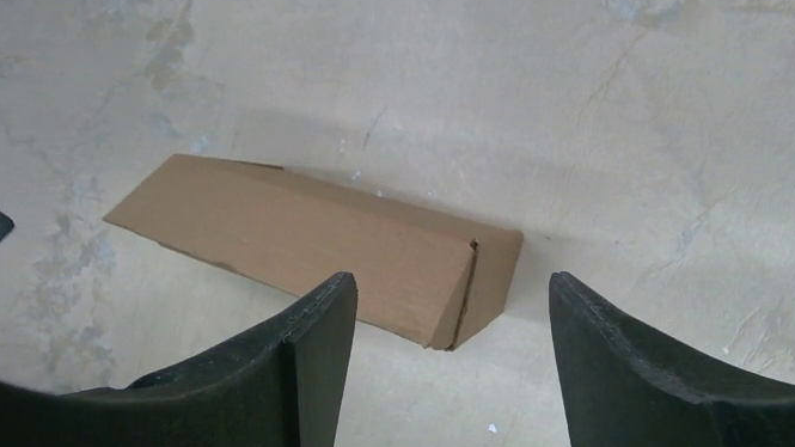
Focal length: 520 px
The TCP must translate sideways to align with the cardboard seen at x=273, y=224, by 89 mm to the left.
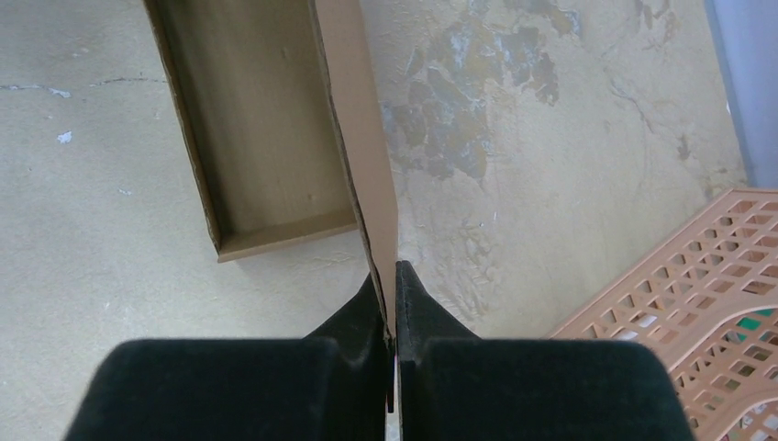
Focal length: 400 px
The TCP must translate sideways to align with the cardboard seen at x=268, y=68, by 73 mm to the left.
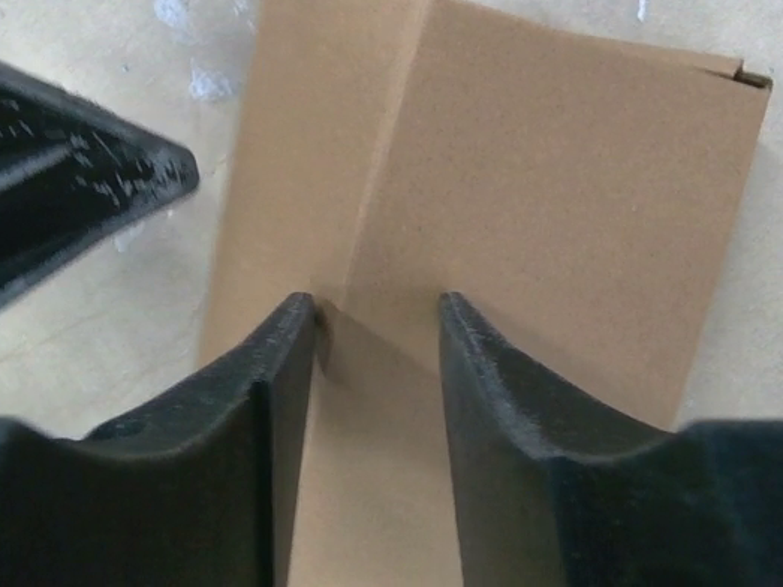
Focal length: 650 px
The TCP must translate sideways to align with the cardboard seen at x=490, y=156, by 25 mm to the right.
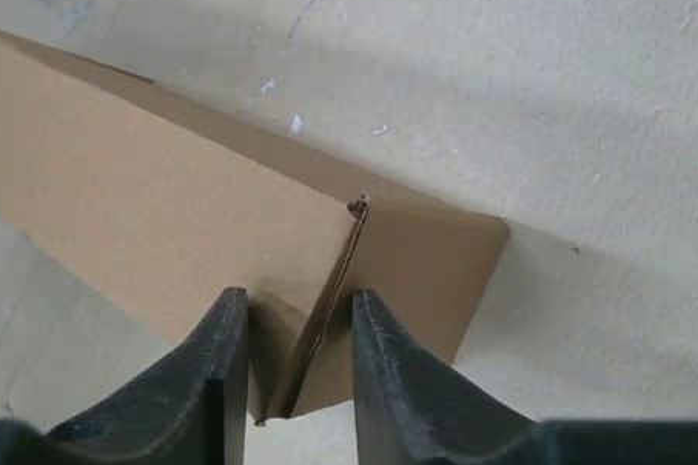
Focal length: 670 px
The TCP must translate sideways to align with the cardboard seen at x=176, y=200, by 31 mm to the left.
